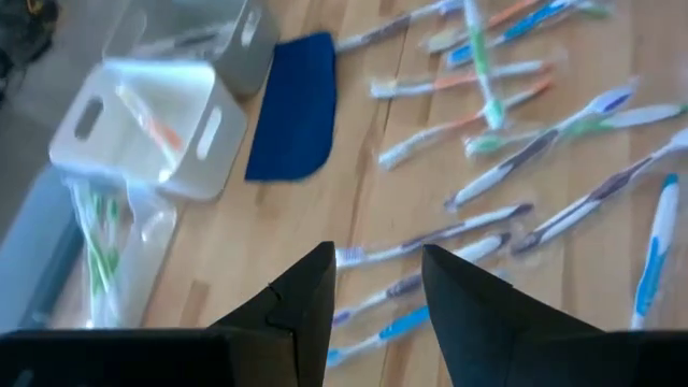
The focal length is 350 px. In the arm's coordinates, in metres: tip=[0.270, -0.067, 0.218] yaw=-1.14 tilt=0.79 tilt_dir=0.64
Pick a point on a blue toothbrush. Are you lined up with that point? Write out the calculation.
Blue toothbrush: at (406, 323)
Spot straight below the gripper: (410, 318)
Offset right in the image ≈ -0.003 m
Offset up in the image ≈ -0.004 m
Image right, in the arm's axes = (cos(yaw), sin(yaw)) = (cos(-1.14), sin(-1.14)) = (0.418, -0.909)
Image up, in the arm's axes = (-sin(yaw), cos(yaw)) = (0.909, 0.418)
Move = offset right · image right + offset up · image up = -0.003 · (0.418, -0.909) + (-0.004) · (0.909, 0.418) = (-0.005, 0.001) m
New position = tip + move = (0.270, -0.067) + (-0.005, 0.001) = (0.265, -0.066) m
Distance to move = √((-0.005)² + 0.001²) = 0.005 m
Lined up (within 0.02 m)? 0.005 < 0.02, so yes
